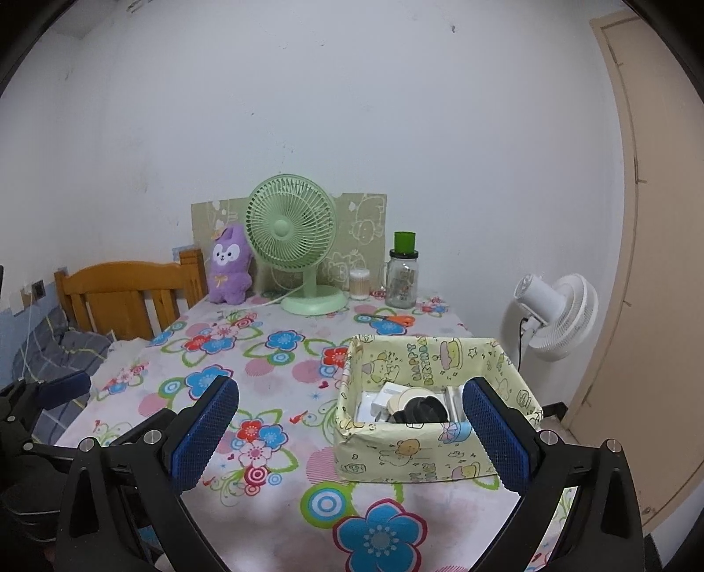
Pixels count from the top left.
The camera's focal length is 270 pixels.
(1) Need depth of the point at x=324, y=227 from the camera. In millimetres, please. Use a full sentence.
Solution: Along the camera's viewing axis, the point at x=324, y=227 is 532 mm out.
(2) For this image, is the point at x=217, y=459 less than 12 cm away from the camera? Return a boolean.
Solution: false
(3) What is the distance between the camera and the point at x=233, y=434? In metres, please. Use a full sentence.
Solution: The point at x=233, y=434 lies at roughly 0.292 m from the camera.
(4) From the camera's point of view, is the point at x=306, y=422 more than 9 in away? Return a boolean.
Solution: true
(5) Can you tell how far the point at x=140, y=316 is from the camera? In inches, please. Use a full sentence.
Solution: The point at x=140, y=316 lies at roughly 31.2 in from the camera.
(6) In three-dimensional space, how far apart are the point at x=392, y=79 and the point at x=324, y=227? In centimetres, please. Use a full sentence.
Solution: The real-world distance between the point at x=392, y=79 and the point at x=324, y=227 is approximately 51.7 cm.
